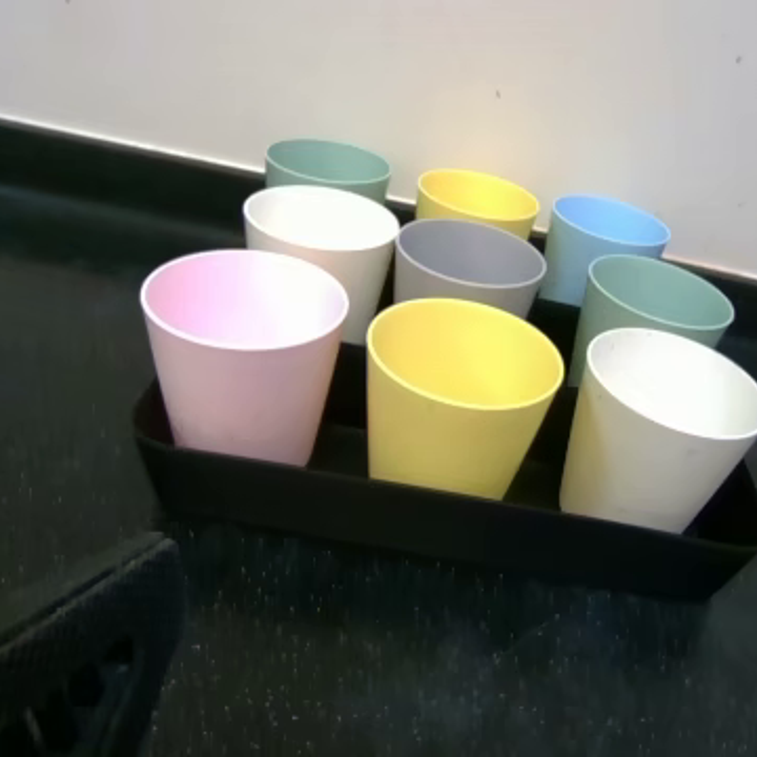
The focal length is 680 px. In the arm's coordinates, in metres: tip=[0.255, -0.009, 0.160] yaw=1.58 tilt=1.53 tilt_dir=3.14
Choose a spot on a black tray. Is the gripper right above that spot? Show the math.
Black tray: pixel (320, 501)
Where the gripper would land: below the image
Offset right in the image ≈ -0.046 m
Offset up in the image ≈ 0.137 m
Image right, in the arm's axes = (cos(yaw), sin(yaw)) = (cos(1.58), sin(1.58)) = (-0.009, 1.000)
Image up, in the arm's axes = (-sin(yaw), cos(yaw)) = (-1.000, -0.009)
Move = offset right · image right + offset up · image up = -0.046 · (-0.009, 1.000) + 0.137 · (-1.000, -0.009) = (-0.137, -0.047) m
Target = tip + move = (0.255, -0.009) + (-0.137, -0.047) = (0.118, -0.056) m
Distance to move = √((-0.137)² + (-0.047)²) = 0.145 m
Lined up (within 0.02 m)? 0.145 ≥ 0.02, so no
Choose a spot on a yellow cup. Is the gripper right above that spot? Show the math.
Yellow cup: pixel (465, 364)
Where the gripper would land: below the image
Offset right in the image ≈ -0.001 m
Offset up in the image ≈ 0.192 m
Image right, in the arm's axes = (cos(yaw), sin(yaw)) = (cos(1.58), sin(1.58)) = (-0.009, 1.000)
Image up, in the arm's axes = (-sin(yaw), cos(yaw)) = (-1.000, -0.009)
Move = offset right · image right + offset up · image up = -0.001 · (-0.009, 1.000) + 0.192 · (-1.000, -0.009) = (-0.192, -0.003) m
Target = tip + move = (0.255, -0.009) + (-0.192, -0.003) = (0.063, -0.012) m
Distance to move = √((-0.192)² + (-0.003)²) = 0.192 m
Lined up (within 0.02 m)? 0.192 ≥ 0.02, so no
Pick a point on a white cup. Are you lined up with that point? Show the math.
White cup: pixel (665, 455)
Where the gripper would land: below the image
Offset right in the image ≈ 0.077 m
Offset up in the image ≈ 0.145 m
Image right, in the arm's axes = (cos(yaw), sin(yaw)) = (cos(1.58), sin(1.58)) = (-0.009, 1.000)
Image up, in the arm's axes = (-sin(yaw), cos(yaw)) = (-1.000, -0.009)
Move = offset right · image right + offset up · image up = 0.077 · (-0.009, 1.000) + 0.145 · (-1.000, -0.009) = (-0.146, 0.076) m
Target = tip + move = (0.255, -0.009) + (-0.146, 0.076) = (0.109, 0.067) m
Distance to move = √((-0.146)² + 0.076²) = 0.165 m
Lined up (within 0.02 m)? 0.165 ≥ 0.02, so no
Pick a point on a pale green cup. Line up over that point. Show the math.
Pale green cup: pixel (633, 276)
Where the gripper would land: below the image
Offset right in the image ≈ 0.080 m
Offset up in the image ≈ 0.288 m
Image right, in the arm's axes = (cos(yaw), sin(yaw)) = (cos(1.58), sin(1.58)) = (-0.009, 1.000)
Image up, in the arm's axes = (-sin(yaw), cos(yaw)) = (-1.000, -0.009)
Move = offset right · image right + offset up · image up = 0.080 · (-0.009, 1.000) + 0.288 · (-1.000, -0.009) = (-0.289, 0.077) m
Target = tip + move = (0.255, -0.009) + (-0.289, 0.077) = (-0.034, 0.068) m
Distance to move = √((-0.289)² + 0.077²) = 0.299 m
Lined up already (within 0.02 m)? 0.299 ≥ 0.02, so no
